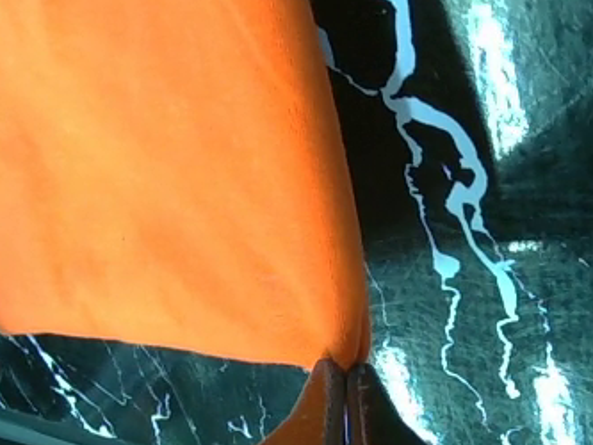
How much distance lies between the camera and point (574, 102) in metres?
0.130

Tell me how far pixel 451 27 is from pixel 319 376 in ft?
0.237

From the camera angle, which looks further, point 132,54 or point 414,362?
point 414,362

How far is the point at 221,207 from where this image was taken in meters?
0.171

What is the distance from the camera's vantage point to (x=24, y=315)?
26.5cm

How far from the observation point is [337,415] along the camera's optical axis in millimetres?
109

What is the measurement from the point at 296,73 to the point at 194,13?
0.025m

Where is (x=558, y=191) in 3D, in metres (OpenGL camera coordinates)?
(0.054, 0.006, -0.140)

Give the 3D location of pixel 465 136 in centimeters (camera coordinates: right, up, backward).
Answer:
(3.6, 1.8, -14.6)

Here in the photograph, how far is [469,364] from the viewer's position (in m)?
0.175

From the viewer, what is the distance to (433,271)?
168 mm

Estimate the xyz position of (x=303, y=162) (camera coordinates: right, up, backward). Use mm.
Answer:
(2, 13, -154)

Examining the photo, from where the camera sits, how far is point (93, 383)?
0.305 meters

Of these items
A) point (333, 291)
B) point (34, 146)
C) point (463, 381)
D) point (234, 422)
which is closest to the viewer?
point (333, 291)

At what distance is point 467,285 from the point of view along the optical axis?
0.539 ft

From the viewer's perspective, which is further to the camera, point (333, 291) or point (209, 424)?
point (209, 424)

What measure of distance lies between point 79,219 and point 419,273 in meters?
0.101

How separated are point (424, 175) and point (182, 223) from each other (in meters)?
0.064

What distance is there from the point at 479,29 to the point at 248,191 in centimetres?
6.2

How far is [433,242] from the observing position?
0.164m

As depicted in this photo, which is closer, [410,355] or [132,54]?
[132,54]

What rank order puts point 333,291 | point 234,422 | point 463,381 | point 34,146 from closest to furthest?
1. point 333,291
2. point 463,381
3. point 34,146
4. point 234,422
